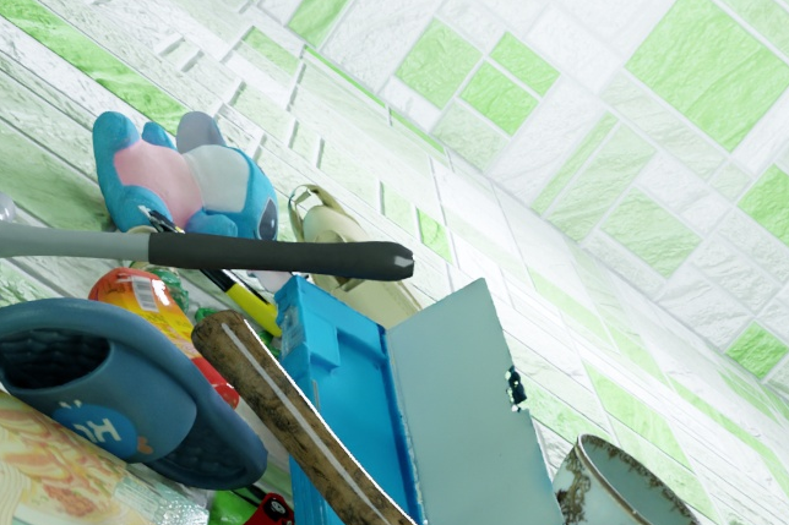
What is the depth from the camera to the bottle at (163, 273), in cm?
87.9
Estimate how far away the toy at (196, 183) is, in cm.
100.1
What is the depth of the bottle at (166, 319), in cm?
77.4
